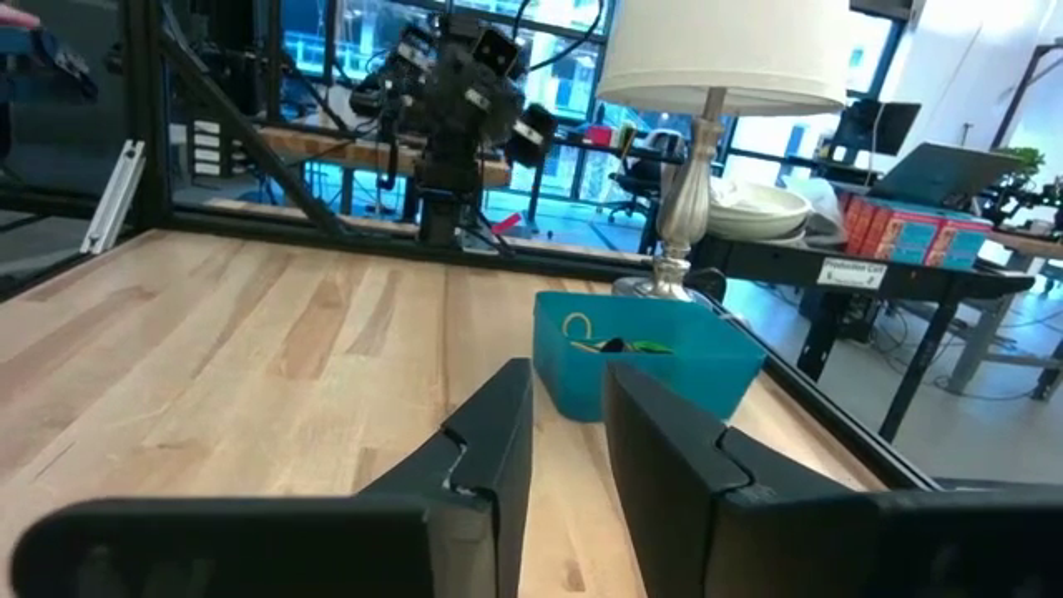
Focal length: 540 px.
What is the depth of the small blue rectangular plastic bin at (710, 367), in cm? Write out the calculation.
Actual size ~ 19.5 cm
Opposite edges: (533, 355), (762, 365)
Size in pixels = sqrt((762 - 533)**2 + (365 - 355)**2) = 229 px
Depth = focal length * actual size / size in pixels = 540 * 19.5 / 229 = 46.0 cm
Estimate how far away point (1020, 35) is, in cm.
336.8
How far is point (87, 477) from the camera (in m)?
0.297
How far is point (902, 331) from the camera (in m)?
3.115
